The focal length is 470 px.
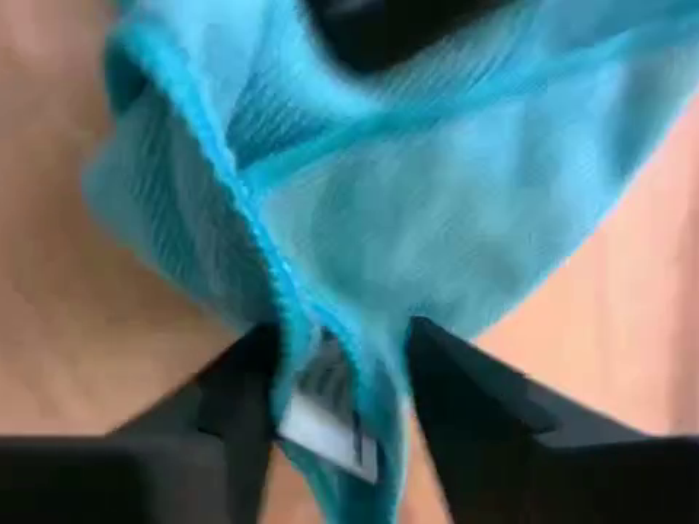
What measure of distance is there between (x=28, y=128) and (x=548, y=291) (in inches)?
6.17

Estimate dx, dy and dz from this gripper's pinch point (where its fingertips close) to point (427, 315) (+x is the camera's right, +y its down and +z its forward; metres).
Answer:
(0.020, -0.003, 0.027)

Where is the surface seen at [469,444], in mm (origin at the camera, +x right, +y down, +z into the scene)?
(19, 29, 76)

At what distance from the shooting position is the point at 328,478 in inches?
4.09

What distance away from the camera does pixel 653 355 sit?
18.8 cm

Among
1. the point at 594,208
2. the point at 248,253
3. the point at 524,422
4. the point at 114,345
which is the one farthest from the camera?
the point at 594,208

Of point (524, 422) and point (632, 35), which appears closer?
point (524, 422)

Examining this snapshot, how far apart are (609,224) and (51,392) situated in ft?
0.581

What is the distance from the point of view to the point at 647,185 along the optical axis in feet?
0.545

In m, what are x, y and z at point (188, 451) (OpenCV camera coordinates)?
(-0.015, 0.018, 0.044)

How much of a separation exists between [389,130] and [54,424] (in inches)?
4.52

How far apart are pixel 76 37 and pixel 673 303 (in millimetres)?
212

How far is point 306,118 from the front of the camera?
109mm

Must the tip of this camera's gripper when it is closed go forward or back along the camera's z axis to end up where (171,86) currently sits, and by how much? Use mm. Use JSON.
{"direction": "back", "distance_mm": 26}

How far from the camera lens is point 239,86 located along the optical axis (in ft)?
0.330

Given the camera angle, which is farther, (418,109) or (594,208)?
(594,208)

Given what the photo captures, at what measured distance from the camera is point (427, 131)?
12.1 cm

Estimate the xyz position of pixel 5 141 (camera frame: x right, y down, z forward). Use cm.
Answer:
(-7.7, -2.7, 9.9)

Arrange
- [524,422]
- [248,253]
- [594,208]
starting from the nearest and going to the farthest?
1. [524,422]
2. [248,253]
3. [594,208]

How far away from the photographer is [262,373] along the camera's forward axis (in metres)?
0.077

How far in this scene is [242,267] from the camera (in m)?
0.097

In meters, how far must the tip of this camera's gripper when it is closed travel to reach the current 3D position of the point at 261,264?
0.031

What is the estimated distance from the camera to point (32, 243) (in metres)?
0.106

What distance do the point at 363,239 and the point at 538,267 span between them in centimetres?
5.9

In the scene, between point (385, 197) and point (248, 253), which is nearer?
point (248, 253)

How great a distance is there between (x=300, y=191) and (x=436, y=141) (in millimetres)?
38

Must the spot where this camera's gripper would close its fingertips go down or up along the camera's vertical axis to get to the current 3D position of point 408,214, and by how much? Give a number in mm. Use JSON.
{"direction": "up", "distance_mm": 31}
